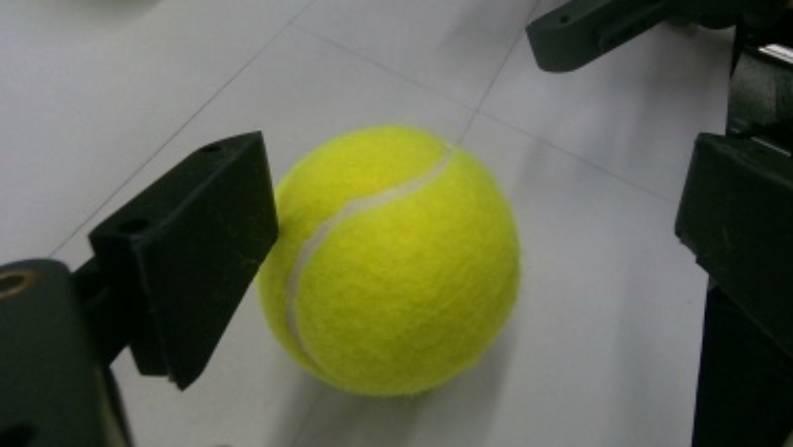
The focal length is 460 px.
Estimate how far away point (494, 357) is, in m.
0.147
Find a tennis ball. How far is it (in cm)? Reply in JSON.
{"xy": [389, 270], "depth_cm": 9.0}
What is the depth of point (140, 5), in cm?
19.4
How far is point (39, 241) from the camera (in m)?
0.139
